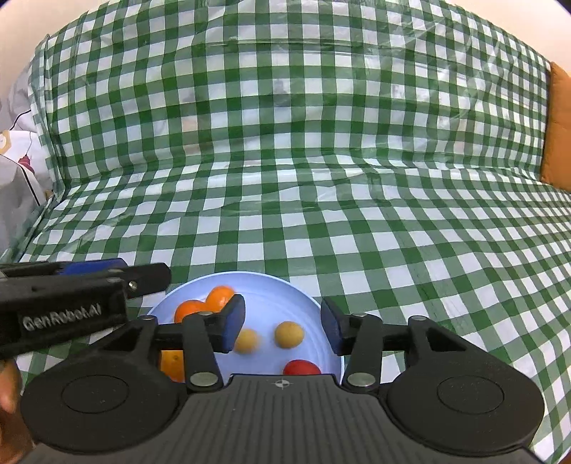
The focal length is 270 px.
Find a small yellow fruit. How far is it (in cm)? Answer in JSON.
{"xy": [288, 334], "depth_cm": 24.2}
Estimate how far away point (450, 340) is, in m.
0.069
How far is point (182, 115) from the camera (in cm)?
46.9
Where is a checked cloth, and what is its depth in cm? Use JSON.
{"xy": [355, 152], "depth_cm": 54.2}
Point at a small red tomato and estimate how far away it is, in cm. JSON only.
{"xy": [298, 366], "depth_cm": 21.3}
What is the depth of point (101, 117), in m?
0.430
